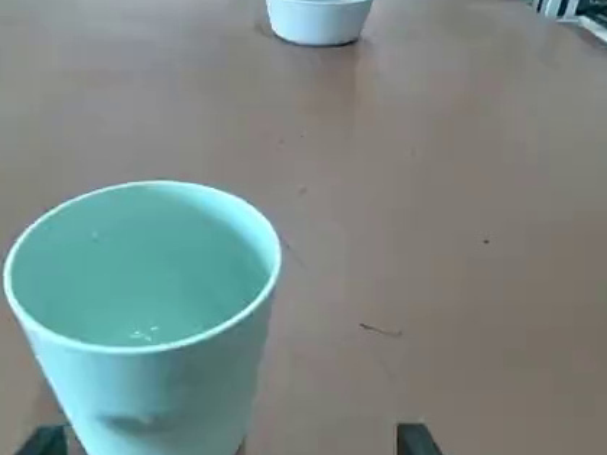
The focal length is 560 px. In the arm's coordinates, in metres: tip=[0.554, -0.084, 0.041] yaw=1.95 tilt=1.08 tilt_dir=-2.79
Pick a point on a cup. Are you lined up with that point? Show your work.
Cup: pixel (139, 286)
Going straight down, the gripper lands at: (237, 427)
Gap right in the picture ≈ -0.038 m
Gap up in the picture ≈ 0.061 m
Picture right, in the arm's axes = (cos(yaw), sin(yaw)) = (cos(1.95), sin(1.95)) = (-0.370, 0.929)
Picture up, in the arm's axes = (-sin(yaw), cos(yaw)) = (-0.929, -0.370)
Move = gap right * picture right + gap up * picture up = -0.038 * (-0.370, 0.929) + 0.061 * (-0.929, -0.370) = (-0.043, -0.058) m
New position = tip + move = (0.554, -0.084) + (-0.043, -0.058) = (0.511, -0.142) m
Length of the move = sqrt((-0.043)^2 + (-0.058)^2) = 0.072 m
Lined up (within 0.02 m)? 0.072 >= 0.02, so no
